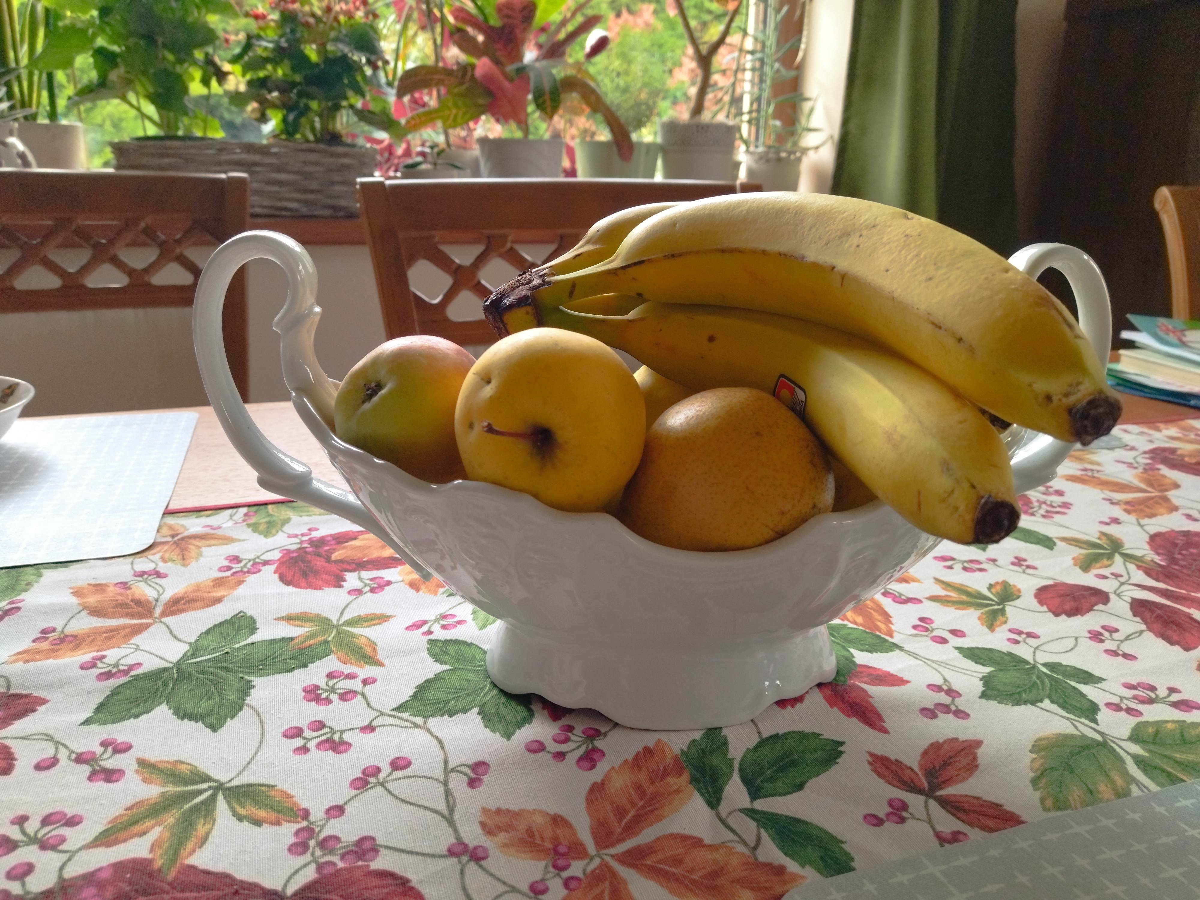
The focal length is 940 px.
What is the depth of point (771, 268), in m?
0.298
